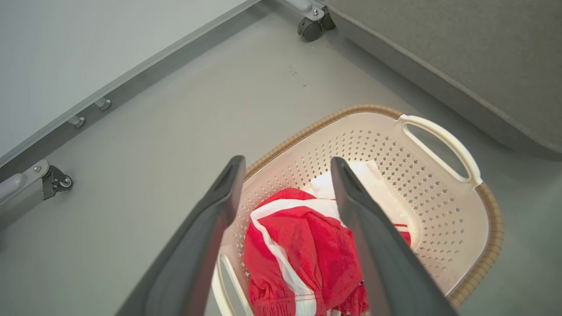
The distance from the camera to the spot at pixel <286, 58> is 577 mm.
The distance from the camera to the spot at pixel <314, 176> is 385 mm.
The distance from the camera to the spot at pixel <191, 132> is 518 mm.
